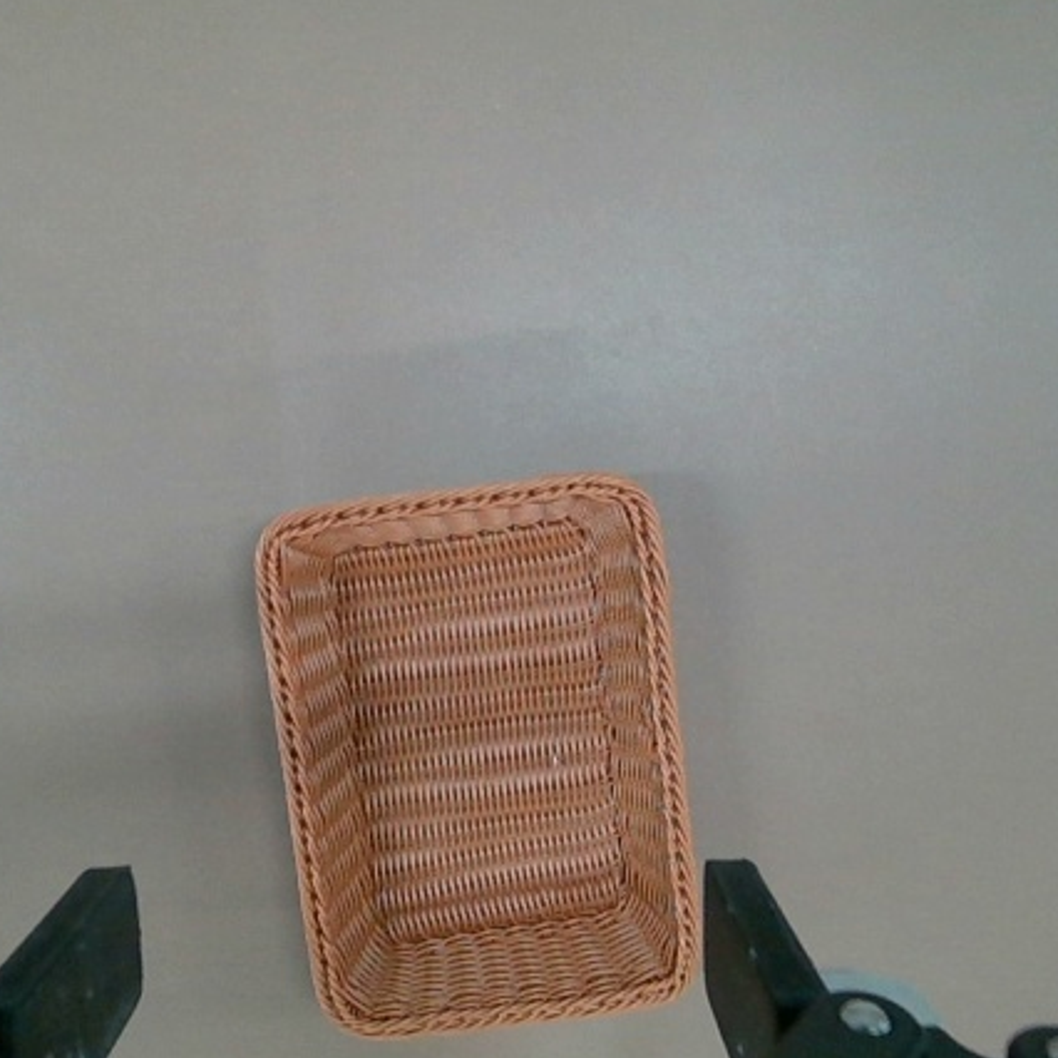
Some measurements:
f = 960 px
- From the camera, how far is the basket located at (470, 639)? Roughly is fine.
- The estimated depth of the basket located at (470, 639) from the camera is 25 inches.
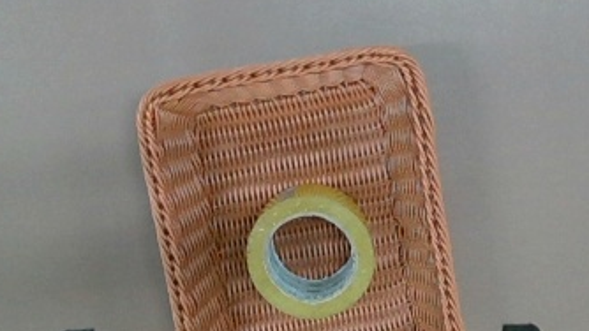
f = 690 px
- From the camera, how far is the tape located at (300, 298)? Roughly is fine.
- The estimated depth of the tape located at (300, 298) from the camera is 23 inches.
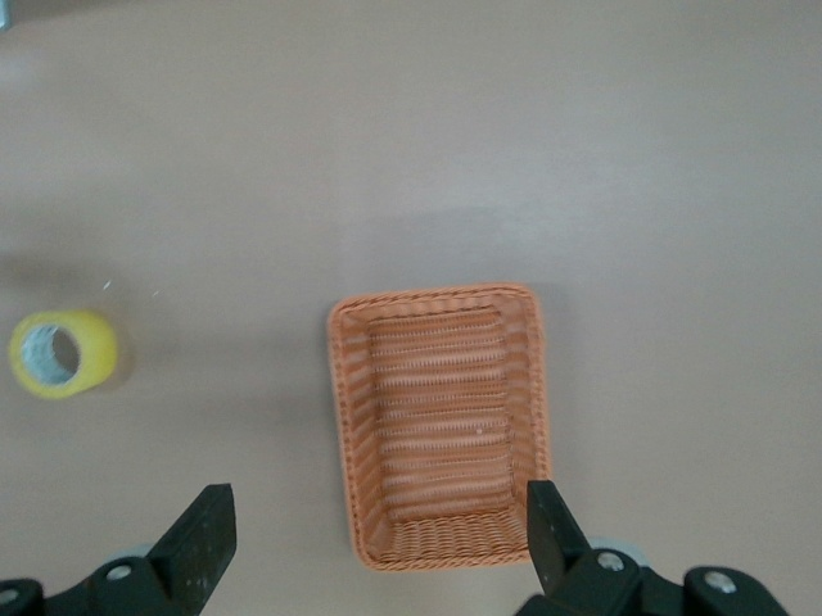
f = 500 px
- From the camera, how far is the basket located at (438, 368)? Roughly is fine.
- The estimated depth of the basket located at (438, 368) from the camera is 25 inches.
